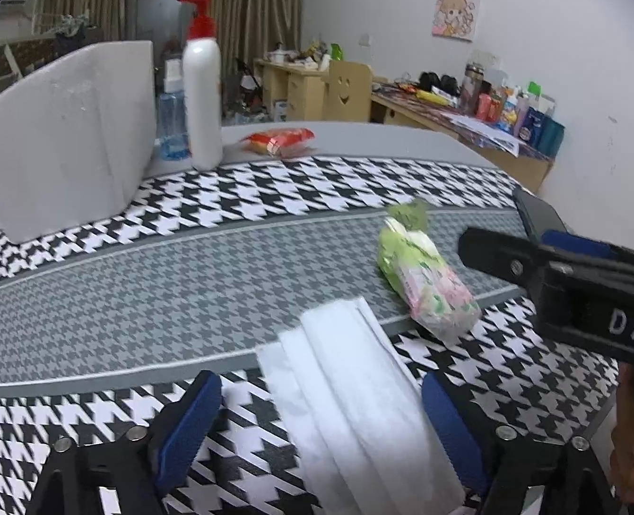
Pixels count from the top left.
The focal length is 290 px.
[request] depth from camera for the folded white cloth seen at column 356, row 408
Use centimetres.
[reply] 10.6 centimetres
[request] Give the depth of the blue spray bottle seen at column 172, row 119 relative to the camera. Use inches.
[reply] 11.4 inches
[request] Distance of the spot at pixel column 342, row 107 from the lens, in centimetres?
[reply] 108.2 centimetres
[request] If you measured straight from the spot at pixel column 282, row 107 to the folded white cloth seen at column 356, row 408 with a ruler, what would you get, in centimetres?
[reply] 256.8 centimetres
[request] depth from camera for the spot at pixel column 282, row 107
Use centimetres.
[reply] 225.8 centimetres
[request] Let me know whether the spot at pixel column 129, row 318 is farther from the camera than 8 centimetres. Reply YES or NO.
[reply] YES
